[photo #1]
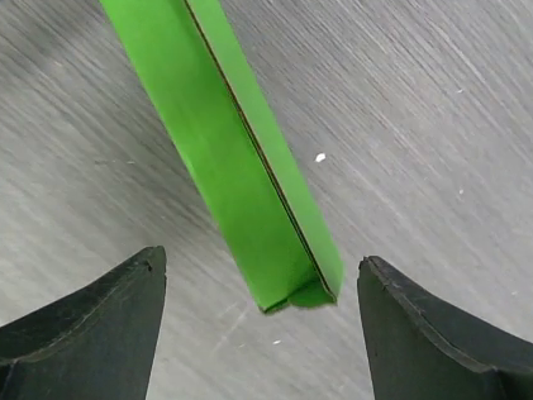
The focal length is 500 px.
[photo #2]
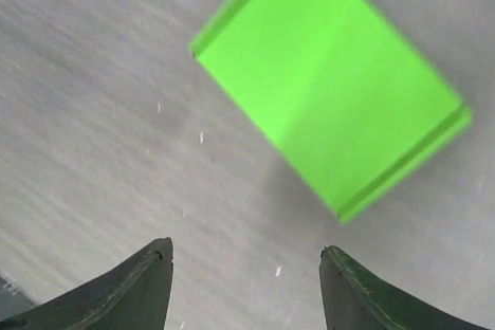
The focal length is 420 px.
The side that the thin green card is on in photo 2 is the right.
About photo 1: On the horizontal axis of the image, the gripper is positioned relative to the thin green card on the right.
